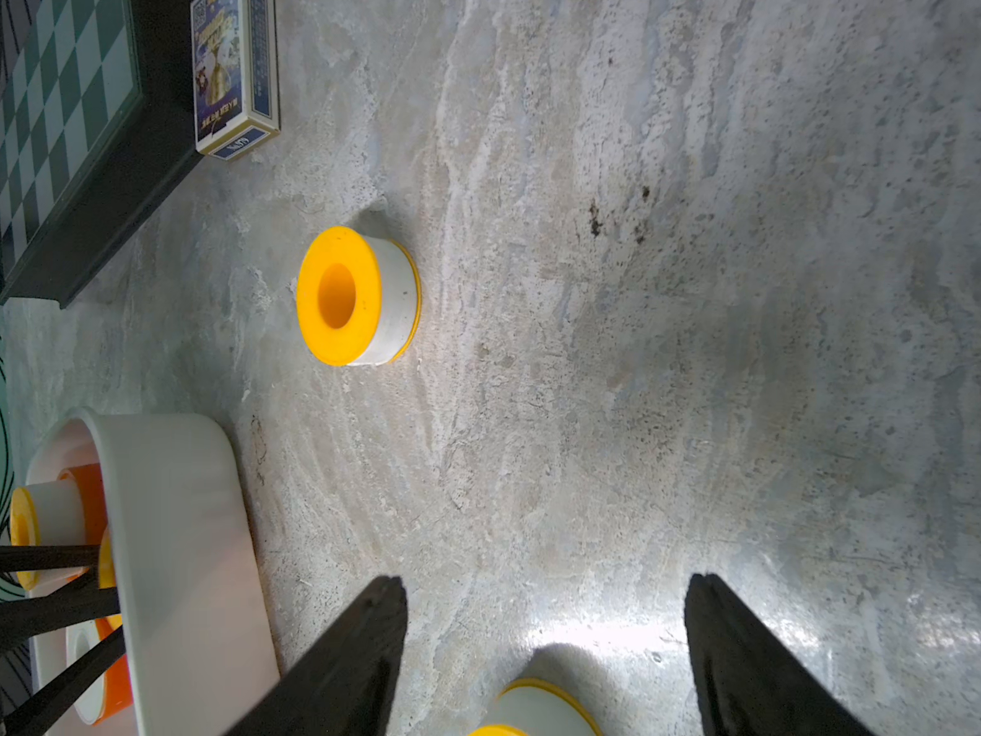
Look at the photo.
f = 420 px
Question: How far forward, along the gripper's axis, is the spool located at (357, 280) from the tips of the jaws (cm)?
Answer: 10.6 centimetres

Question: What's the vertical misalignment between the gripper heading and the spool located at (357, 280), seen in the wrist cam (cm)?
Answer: 3.8 centimetres up

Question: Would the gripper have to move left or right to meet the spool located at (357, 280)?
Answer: left

